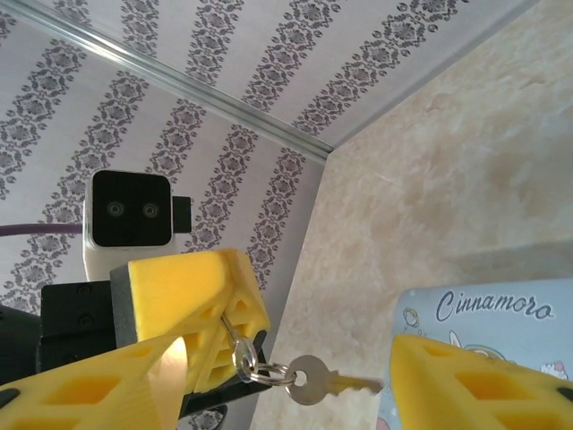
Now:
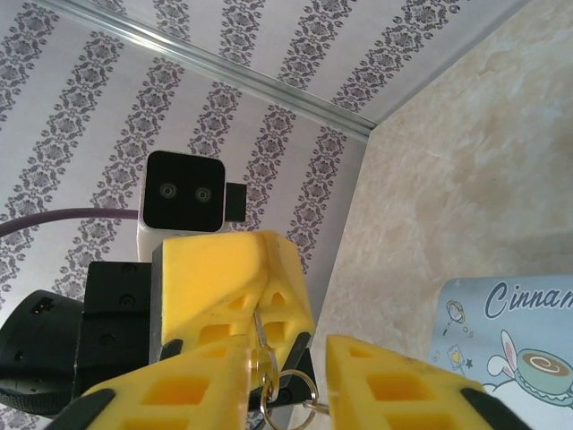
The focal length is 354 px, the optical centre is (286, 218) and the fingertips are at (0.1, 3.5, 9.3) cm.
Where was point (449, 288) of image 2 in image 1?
[406, 298]
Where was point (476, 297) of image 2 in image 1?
[429, 304]
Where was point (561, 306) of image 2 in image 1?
[495, 308]
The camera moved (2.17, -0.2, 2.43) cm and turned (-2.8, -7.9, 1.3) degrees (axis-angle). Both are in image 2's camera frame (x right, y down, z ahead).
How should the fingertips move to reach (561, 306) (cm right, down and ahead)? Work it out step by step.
In image 1: (495, 308)
Lens distortion: small
Without the rotation = (495, 308) rotated by (2.8, 7.9, -1.3) degrees = (566, 292)
Parallax in y = 292 - 306 = -14 px
Pixels from centre = 292 - 218 = 74 px
Depth = (focal length * move down - pixels from centre * move ahead) / parallax = (354 * (-0.2) - 74 * 2.43) / (-14) = (-70.8 - 179.82) / (-14) = -250.62 / (-14) = 17.9 cm
Right of the camera ≈ 14.1 cm
Down from the camera ≈ 4.5 cm
Offset = (right, down, depth) - fingertips = (14.1, 4.5, 17.9) - (0.1, 3.5, 9.3) = (14.0, 1.0, 8.6) cm
Between the fingers? no
